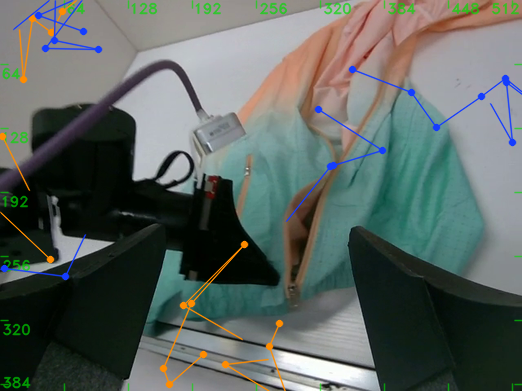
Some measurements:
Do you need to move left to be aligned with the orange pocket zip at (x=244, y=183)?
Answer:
Yes
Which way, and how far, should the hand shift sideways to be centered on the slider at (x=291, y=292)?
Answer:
29 mm right
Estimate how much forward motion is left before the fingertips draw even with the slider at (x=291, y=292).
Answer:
~51 mm
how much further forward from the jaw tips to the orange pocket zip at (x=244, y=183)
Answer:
~265 mm
